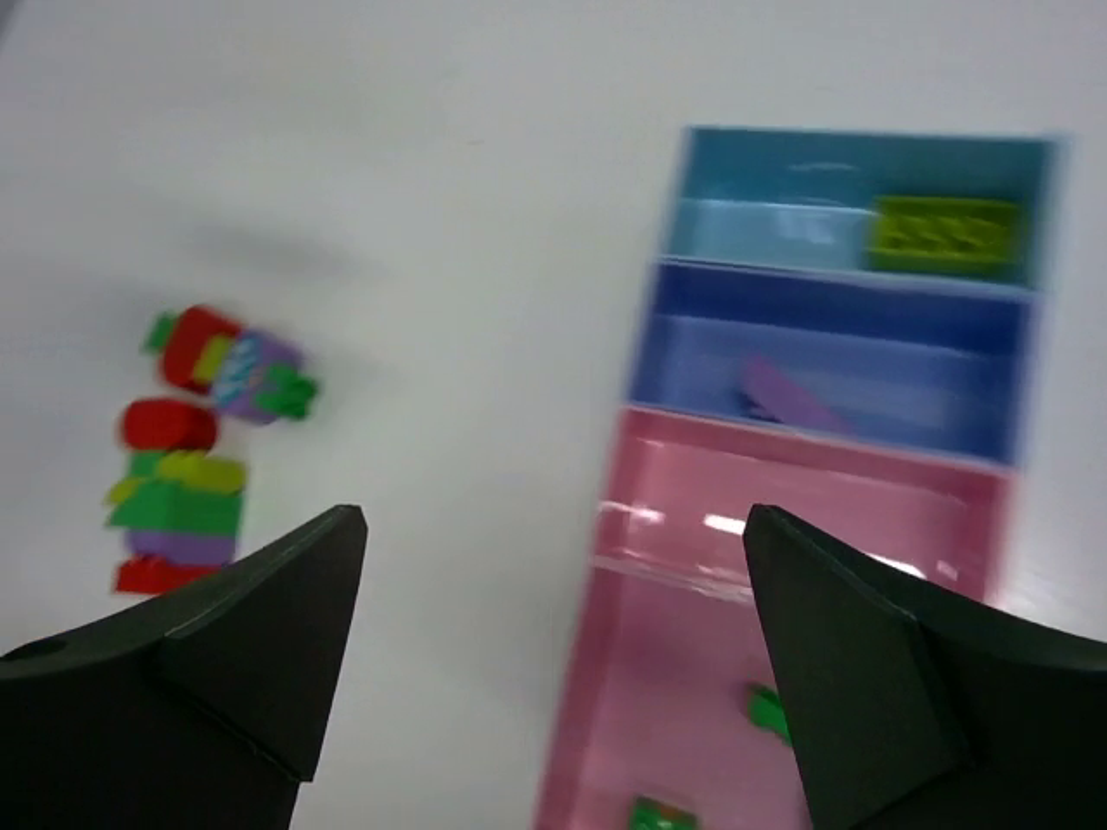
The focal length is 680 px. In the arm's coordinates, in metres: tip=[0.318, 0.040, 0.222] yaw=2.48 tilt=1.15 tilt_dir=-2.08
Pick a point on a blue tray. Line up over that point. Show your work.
Blue tray: pixel (692, 363)
Where the gripper would land: (687, 570)
Gap right in the picture ≈ 0.003 m
Gap up in the picture ≈ 0.118 m
Picture right, in the arm's axes = (cos(yaw), sin(yaw)) = (cos(2.48), sin(2.48)) = (-0.789, 0.614)
Picture up, in the arm's axes = (-sin(yaw), cos(yaw)) = (-0.614, -0.789)
Move = gap right * picture right + gap up * picture up = 0.003 * (-0.789, 0.614) + 0.118 * (-0.614, -0.789) = (-0.075, -0.091) m
Target = tip + move = (0.318, 0.040) + (-0.075, -0.091) = (0.243, -0.051) m
Distance to move = sqrt((-0.075)^2 + (-0.091)^2) = 0.118 m
Lined up already (within 0.02 m)? 0.118 >= 0.02, so no
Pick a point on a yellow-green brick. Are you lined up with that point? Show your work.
Yellow-green brick: pixel (947, 230)
Where the gripper would land: (687, 570)
Gap right in the picture ≈ 0.138 m
Gap up in the picture ≈ 0.167 m
Picture right, in the arm's axes = (cos(yaw), sin(yaw)) = (cos(2.48), sin(2.48)) = (-0.789, 0.614)
Picture up, in the arm's axes = (-sin(yaw), cos(yaw)) = (-0.614, -0.789)
Move = gap right * picture right + gap up * picture up = 0.138 * (-0.789, 0.614) + 0.167 * (-0.614, -0.789) = (-0.211, -0.047) m
Target = tip + move = (0.318, 0.040) + (-0.211, -0.047) = (0.107, -0.007) m
Distance to move = sqrt((-0.211)^2 + (-0.047)^2) = 0.216 m
Lined up (within 0.02 m)? 0.216 >= 0.02, so no
